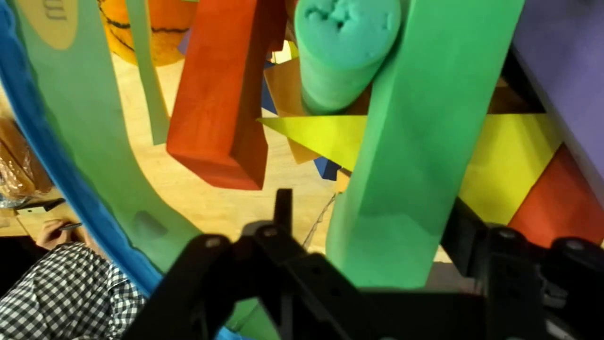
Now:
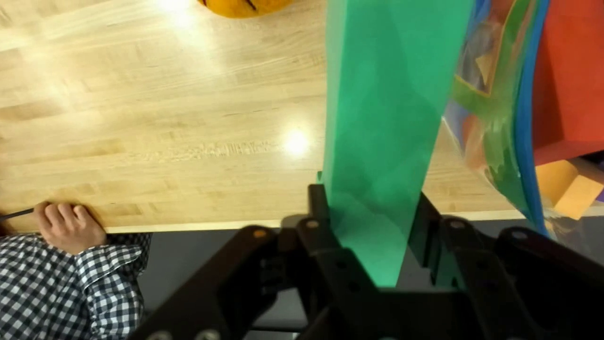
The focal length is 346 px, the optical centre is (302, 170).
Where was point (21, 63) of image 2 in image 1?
hidden
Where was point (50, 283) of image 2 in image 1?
[89, 282]
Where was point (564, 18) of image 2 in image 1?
[200, 52]
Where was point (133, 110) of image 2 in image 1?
[132, 143]
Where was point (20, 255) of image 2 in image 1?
[76, 256]
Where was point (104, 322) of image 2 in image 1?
[116, 321]
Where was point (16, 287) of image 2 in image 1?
[64, 281]
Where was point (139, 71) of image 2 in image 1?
[130, 113]
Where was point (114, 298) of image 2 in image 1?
[128, 302]
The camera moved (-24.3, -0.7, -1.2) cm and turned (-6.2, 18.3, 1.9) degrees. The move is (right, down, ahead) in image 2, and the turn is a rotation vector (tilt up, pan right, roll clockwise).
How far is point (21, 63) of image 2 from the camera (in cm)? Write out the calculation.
Same point in image 1: hidden, so can't triangulate
Estimated depth ≈ 49.0 cm
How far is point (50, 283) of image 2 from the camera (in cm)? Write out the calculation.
Same point in image 1: (89, 282)
Lens distortion: small
With the camera's turn undone = (89, 282) rotated by (6.2, -18.3, -1.9) degrees = (-91, 280)
Disparity in x = -91 − 50 = -141 px
Pixels from centre = -91 − 302 = -393 px
Depth = (focal length × move right − pixels from centre × move ahead) ÷ disparity = (346 × (-24.3) − (-393) × (-1.2)) ÷ (-141) = (-8407.8 − 471.6) ÷ (-141) = -8879.4 ÷ (-141) = 63.0 cm
